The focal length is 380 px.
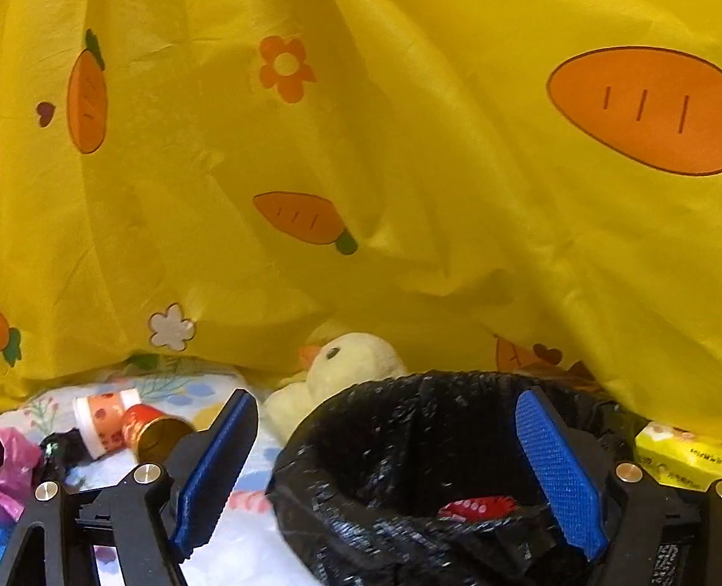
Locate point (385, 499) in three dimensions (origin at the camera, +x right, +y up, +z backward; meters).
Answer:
(0.022, -0.200, -0.333)

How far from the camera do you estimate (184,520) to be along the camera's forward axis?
0.064 metres

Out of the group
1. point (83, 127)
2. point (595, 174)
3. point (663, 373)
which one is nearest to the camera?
point (595, 174)

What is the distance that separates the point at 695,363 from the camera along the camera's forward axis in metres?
0.211

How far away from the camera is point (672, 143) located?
158 millimetres

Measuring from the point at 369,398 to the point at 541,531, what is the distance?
0.715 ft

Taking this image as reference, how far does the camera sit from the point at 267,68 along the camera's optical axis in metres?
0.375

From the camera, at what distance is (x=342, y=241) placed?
21.99 inches

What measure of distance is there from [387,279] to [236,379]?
0.257 m

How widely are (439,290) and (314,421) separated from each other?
0.255 m

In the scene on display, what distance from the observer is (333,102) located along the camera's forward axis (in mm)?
420

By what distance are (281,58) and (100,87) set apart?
0.242m

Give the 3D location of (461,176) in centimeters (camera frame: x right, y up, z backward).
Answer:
(8.5, 10.0, -31.1)

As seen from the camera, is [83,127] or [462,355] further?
[462,355]

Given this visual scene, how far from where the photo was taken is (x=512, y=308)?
0.411m

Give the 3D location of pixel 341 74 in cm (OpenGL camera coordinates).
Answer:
(-2.7, 26.3, -41.1)

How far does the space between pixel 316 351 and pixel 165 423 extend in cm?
23.7

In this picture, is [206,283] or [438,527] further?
[206,283]

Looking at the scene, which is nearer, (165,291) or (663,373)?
(663,373)

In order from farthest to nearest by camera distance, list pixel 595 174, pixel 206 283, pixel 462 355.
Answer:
pixel 462 355 > pixel 206 283 > pixel 595 174

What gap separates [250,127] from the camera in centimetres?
44.8

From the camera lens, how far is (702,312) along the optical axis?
19.0 centimetres

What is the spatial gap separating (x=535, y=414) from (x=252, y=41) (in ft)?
1.482
